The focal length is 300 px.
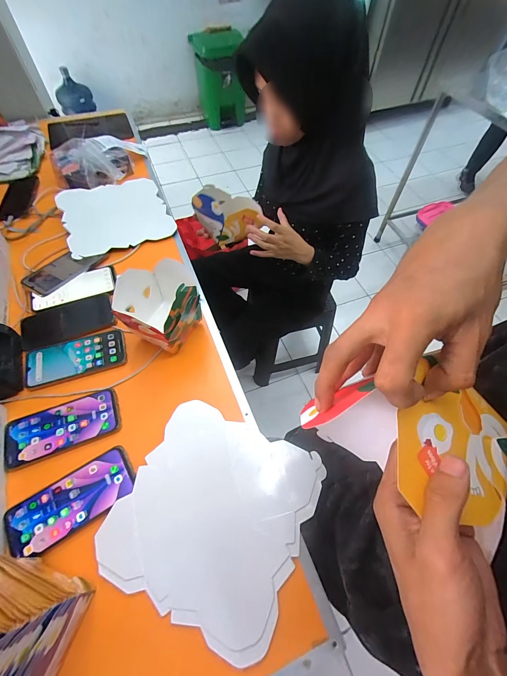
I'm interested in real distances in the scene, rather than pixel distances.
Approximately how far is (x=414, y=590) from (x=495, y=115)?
1.63 m

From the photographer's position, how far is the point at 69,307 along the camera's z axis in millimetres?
604

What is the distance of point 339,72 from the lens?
1.936 ft

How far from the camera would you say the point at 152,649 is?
0.50 meters

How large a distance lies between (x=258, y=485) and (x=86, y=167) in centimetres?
86.6

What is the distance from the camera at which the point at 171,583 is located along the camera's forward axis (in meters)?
0.38

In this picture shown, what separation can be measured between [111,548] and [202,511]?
12.4 centimetres

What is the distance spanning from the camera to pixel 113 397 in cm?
51.3

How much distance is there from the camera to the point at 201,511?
1.409 feet

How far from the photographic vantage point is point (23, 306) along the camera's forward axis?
1.988ft

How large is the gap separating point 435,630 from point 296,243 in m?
0.64

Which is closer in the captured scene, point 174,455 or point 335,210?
point 174,455

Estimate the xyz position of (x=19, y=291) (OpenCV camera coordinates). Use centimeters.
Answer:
(-48.8, -9.6, 62.1)

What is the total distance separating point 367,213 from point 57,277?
0.70m

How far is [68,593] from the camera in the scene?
12.43 inches

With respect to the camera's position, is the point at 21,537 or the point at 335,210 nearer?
the point at 21,537

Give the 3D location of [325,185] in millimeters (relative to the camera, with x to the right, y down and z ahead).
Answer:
(177, -372, 726)

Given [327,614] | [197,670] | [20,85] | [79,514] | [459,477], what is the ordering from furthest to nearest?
[20,85] → [197,670] → [79,514] → [327,614] → [459,477]

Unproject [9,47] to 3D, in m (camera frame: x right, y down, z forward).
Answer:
(-0.727, -0.868, 0.888)

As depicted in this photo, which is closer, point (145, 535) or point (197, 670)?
point (145, 535)

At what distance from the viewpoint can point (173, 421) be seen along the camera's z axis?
1.591 ft

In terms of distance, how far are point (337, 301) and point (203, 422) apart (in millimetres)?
1495

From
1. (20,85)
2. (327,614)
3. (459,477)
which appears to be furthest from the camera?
(20,85)
